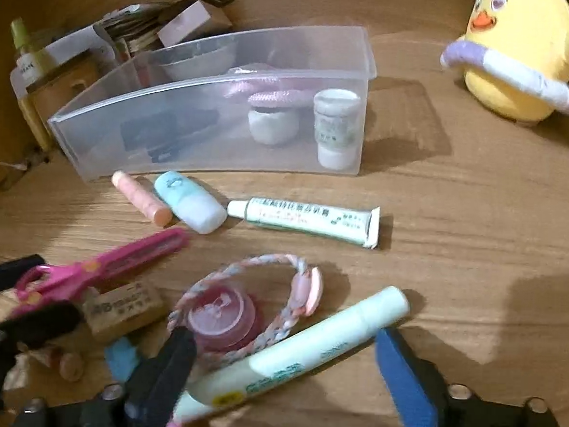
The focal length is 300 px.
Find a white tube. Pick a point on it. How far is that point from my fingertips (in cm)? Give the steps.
Where the fingertips would meet: pixel (286, 340), depth ≈ 12.9 cm
White tube: pixel (339, 333), depth ≈ 11.1 cm
Forward = object depth − fingertip depth = 11.1 − 12.9 = -1.8 cm
Right of the fingertips ≈ 2.0 cm
Down from the fingertips ≈ -0.7 cm
Distance = √(forward² + right² + down²) = √((-1.8)² + 2.0² + (-0.7)²) = 2.8 cm
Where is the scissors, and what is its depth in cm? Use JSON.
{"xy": [44, 285], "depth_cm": 12.1}
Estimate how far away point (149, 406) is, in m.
0.066
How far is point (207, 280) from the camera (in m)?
0.135
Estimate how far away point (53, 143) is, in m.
0.316
